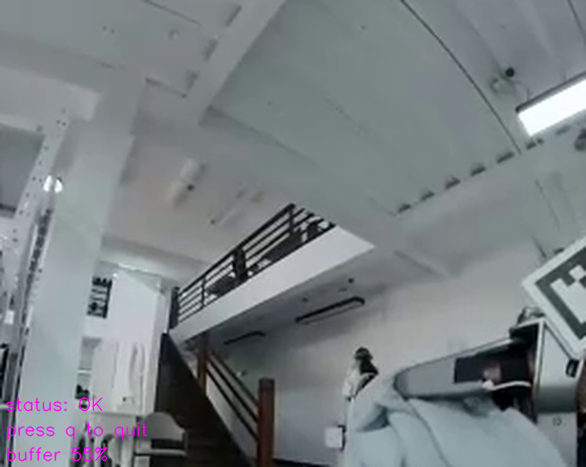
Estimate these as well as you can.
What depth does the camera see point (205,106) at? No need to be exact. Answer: Roughly 2.0 metres from the viewpoint.
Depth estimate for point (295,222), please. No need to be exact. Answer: About 4.9 metres.
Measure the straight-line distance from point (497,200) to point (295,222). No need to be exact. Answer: I get 2.7 metres.
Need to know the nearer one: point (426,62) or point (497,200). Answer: Point (426,62).
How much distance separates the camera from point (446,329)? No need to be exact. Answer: Around 3.6 metres.
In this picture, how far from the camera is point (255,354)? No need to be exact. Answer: Its depth is about 6.0 metres.
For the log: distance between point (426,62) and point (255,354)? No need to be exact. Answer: I get 5.4 metres.
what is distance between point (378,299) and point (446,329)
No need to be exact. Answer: About 1.1 metres apart.
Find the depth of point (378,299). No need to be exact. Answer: Estimated at 4.5 metres.
